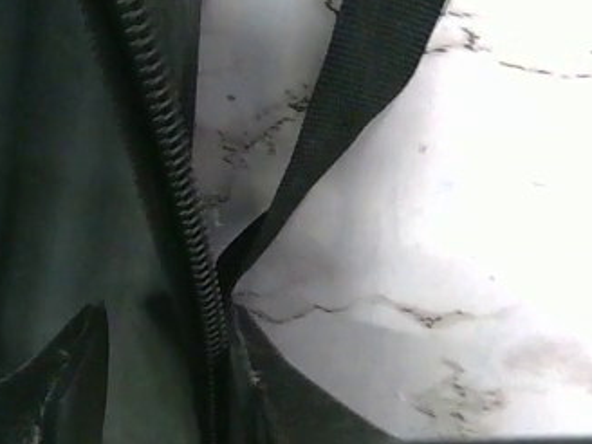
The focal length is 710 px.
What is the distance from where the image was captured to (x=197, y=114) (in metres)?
0.146

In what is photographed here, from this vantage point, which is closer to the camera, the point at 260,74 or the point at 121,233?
the point at 260,74

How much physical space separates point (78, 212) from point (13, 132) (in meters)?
0.024

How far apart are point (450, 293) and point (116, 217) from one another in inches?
2.95

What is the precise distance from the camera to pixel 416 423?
0.460 ft

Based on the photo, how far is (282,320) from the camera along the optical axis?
0.484 ft

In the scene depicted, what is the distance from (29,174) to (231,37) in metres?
0.062

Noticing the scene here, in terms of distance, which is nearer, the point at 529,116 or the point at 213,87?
the point at 529,116

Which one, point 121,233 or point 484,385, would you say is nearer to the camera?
point 484,385

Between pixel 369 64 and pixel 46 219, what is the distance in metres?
0.087

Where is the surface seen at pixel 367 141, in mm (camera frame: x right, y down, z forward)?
(13, -15, 132)

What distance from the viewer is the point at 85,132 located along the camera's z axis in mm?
157

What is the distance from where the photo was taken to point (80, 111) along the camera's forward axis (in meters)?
0.155

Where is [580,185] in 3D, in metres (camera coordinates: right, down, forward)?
(0.045, -0.006, 0.120)

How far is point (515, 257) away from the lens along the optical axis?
126 mm

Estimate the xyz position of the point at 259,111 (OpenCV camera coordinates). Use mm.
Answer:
(-8, -22, 140)

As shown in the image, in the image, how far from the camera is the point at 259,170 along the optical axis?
14.3 cm

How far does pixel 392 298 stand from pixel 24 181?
91 mm

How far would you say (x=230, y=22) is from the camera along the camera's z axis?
138 millimetres

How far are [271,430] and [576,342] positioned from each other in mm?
64

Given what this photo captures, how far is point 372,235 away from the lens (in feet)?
0.446
